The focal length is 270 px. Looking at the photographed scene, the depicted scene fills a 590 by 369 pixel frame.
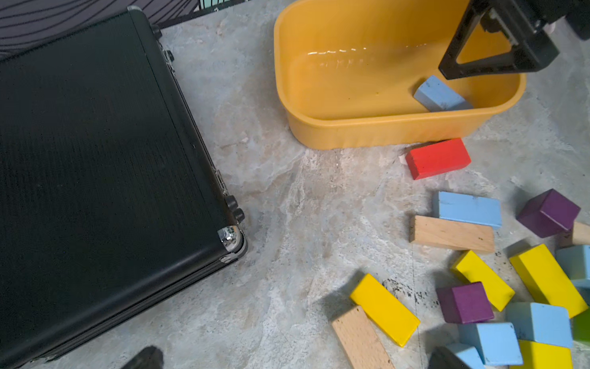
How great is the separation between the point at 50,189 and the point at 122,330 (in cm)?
13.8

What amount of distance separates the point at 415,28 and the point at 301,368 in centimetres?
38.7

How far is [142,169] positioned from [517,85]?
36.0 cm

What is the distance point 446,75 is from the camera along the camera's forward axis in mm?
244

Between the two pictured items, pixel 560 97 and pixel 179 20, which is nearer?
pixel 560 97

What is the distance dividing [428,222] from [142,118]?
298 mm

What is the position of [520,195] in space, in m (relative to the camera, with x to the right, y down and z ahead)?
(0.245, 0.012, 0.291)

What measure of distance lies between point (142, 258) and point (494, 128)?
0.395 metres

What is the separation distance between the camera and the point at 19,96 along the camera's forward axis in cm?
27.7

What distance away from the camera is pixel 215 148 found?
0.325m

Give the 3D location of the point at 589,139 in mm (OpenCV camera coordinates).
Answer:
(341, -48, 315)

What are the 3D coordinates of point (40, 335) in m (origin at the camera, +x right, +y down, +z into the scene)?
(-0.190, 0.106, 0.192)

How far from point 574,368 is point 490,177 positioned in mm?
178

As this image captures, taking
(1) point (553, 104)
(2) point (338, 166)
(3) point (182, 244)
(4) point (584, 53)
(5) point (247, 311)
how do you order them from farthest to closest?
(4) point (584, 53) → (1) point (553, 104) → (2) point (338, 166) → (5) point (247, 311) → (3) point (182, 244)

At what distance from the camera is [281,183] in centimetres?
30.5

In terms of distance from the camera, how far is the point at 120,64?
29.0cm

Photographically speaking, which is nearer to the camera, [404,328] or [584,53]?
[404,328]

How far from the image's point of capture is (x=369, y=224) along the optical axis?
11.17 inches

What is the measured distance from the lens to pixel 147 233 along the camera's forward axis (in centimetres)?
22.0

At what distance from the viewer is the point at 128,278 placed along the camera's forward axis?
206 millimetres

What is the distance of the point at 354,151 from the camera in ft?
1.043

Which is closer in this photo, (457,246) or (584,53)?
(457,246)

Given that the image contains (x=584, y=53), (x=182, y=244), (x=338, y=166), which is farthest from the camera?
(x=584, y=53)
